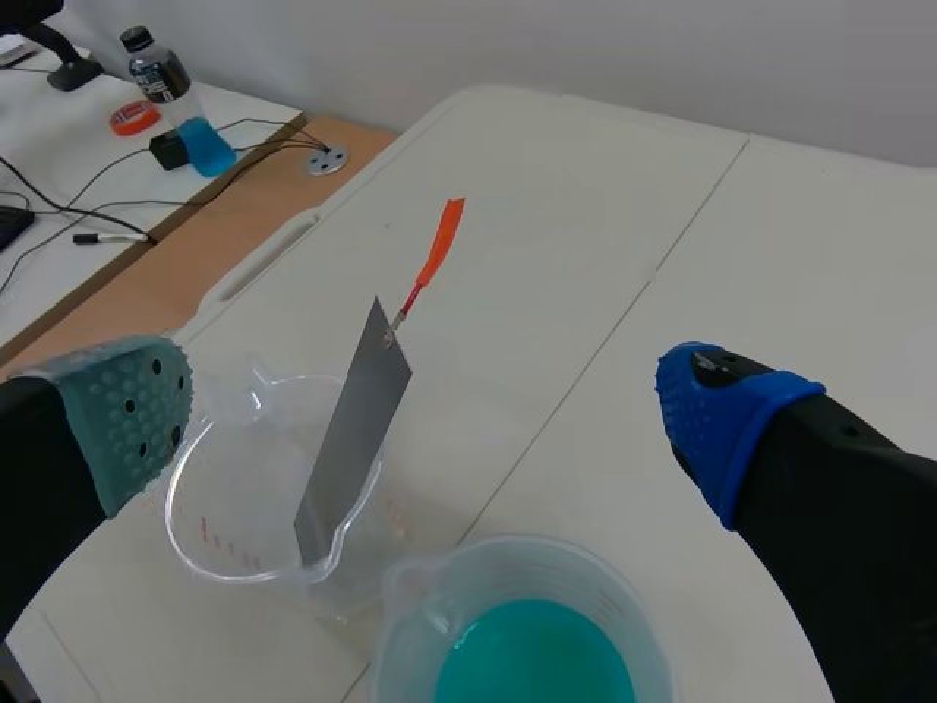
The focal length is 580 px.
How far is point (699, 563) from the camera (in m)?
0.266
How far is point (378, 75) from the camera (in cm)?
83.2
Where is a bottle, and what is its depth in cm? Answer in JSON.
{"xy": [154, 66], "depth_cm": 78.9}
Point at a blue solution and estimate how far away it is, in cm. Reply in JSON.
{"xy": [530, 656], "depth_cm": 23.4}
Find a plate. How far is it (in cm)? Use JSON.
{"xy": [353, 428], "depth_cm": 23.2}
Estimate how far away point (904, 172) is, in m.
0.377
